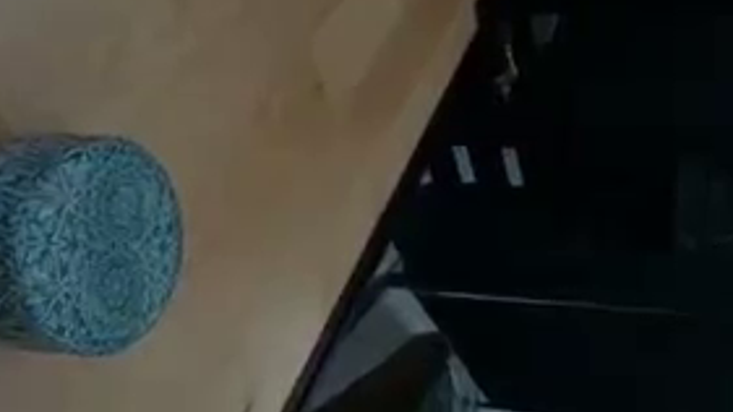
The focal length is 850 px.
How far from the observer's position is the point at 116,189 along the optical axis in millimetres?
251

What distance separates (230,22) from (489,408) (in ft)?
7.863

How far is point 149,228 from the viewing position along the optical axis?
0.264 m

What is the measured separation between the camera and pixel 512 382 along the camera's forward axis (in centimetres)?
240.7

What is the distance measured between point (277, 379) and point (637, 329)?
5.441 feet

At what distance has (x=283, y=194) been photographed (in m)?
0.398

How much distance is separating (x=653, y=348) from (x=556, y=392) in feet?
1.522

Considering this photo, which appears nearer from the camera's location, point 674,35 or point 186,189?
point 186,189

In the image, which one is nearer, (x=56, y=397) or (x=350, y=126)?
(x=56, y=397)

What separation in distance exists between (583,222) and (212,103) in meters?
0.499

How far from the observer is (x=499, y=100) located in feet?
2.385

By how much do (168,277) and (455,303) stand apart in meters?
1.922

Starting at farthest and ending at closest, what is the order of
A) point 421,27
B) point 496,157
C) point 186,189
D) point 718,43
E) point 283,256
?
point 496,157
point 718,43
point 421,27
point 283,256
point 186,189

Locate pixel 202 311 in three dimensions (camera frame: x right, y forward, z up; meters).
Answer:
(-0.064, 0.352, -0.042)

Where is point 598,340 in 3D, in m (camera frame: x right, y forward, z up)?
(0.573, 2.019, -0.332)

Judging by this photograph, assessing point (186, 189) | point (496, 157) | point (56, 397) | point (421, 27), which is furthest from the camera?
point (496, 157)

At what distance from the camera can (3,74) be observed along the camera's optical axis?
26.9 centimetres

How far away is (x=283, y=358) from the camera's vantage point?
1.332 feet

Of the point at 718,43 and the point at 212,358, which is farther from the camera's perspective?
the point at 718,43

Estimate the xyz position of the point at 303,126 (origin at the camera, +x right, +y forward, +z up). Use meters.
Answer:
(-0.027, 0.411, 0.037)

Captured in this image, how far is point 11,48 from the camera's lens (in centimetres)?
27.0

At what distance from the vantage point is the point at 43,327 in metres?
0.232

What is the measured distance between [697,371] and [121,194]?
76.82 inches
